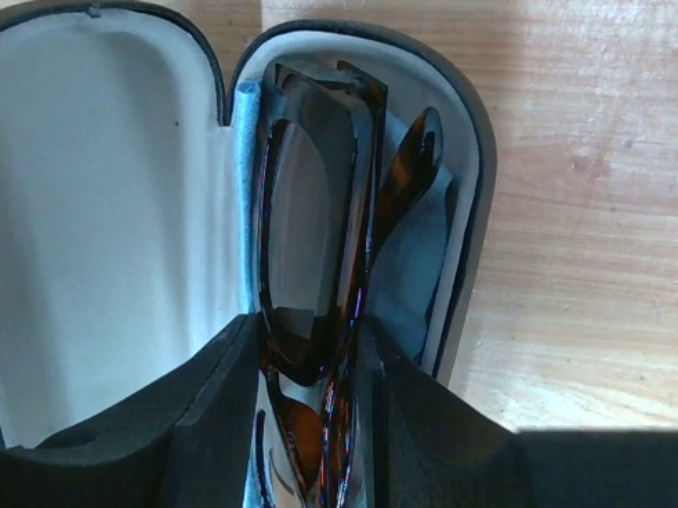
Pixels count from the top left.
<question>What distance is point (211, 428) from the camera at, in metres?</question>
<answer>0.088</answer>
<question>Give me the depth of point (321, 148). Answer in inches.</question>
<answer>4.6</answer>
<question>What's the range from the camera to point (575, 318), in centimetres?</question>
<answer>14.8</answer>
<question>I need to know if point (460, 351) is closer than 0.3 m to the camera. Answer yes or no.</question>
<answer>yes</answer>
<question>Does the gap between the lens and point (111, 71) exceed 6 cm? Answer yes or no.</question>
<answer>yes</answer>
